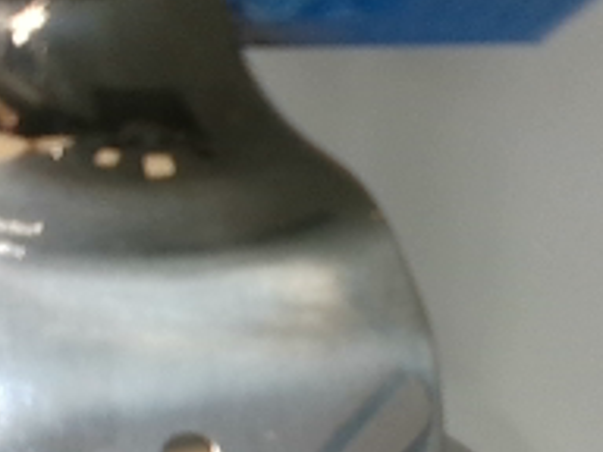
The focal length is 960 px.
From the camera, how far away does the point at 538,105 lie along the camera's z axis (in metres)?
0.191

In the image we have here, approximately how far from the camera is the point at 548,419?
0.222 meters

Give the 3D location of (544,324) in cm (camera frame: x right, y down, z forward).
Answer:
(5.4, 2.2, 21.1)

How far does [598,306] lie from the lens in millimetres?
211

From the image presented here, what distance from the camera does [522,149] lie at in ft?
0.637

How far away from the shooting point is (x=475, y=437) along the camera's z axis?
222mm

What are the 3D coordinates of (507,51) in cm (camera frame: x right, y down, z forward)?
(4.0, -3.3, 18.6)

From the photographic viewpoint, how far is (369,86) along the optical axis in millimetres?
185

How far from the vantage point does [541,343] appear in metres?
0.213

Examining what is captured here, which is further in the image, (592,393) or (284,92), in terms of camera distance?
(592,393)

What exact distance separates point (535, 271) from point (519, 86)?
0.135 ft

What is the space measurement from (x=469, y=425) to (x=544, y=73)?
8.3 cm

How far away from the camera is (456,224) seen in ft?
0.652

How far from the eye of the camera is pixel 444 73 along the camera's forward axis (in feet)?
0.608

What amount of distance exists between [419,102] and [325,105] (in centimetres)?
1.9

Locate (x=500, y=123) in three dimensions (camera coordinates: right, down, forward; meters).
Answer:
(0.040, -0.020, 0.191)

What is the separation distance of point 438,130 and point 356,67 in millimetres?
21

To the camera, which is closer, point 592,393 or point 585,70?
point 585,70
